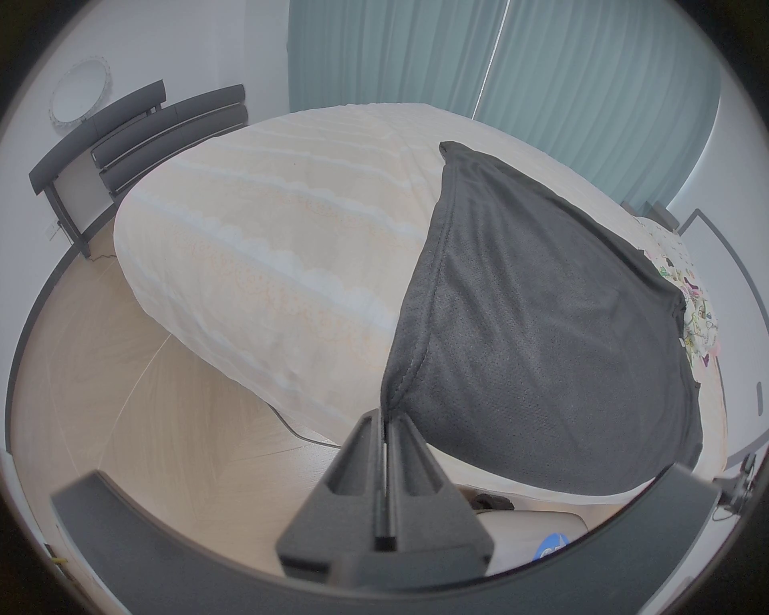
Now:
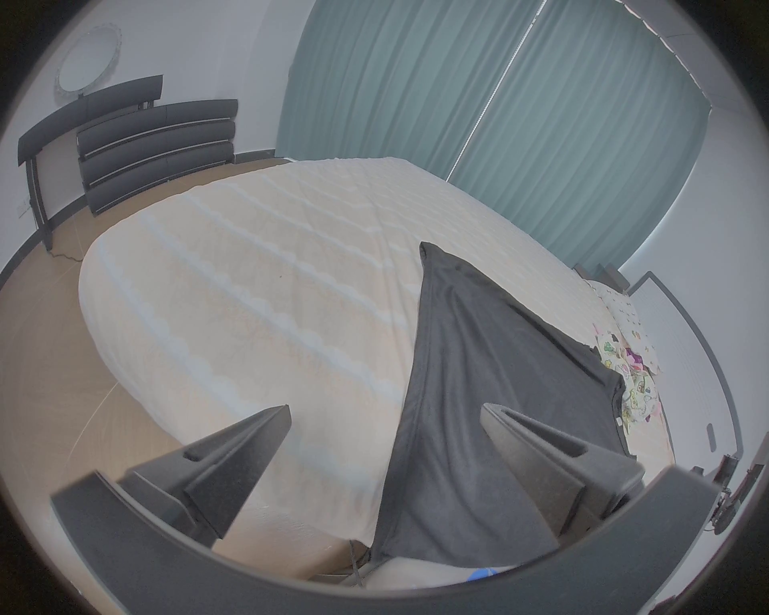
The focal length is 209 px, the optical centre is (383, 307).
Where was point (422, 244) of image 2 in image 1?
[442, 144]
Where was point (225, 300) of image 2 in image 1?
[242, 182]
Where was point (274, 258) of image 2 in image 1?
[290, 156]
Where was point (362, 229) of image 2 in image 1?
[377, 137]
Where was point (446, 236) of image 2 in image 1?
[470, 145]
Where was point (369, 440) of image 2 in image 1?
[383, 268]
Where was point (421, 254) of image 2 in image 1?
[442, 152]
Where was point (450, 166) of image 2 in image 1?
[472, 105]
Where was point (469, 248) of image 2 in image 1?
[497, 156]
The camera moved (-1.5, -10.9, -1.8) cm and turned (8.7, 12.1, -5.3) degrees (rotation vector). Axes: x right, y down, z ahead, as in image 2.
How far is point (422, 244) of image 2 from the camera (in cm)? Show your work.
Match in image 1: (442, 144)
Lens distortion: too large to triangulate
Depth by eye ≈ 37.3 cm
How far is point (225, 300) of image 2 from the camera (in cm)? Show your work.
Match in image 1: (242, 182)
Lens distortion: too large to triangulate
Depth by eye ≈ 16.9 cm
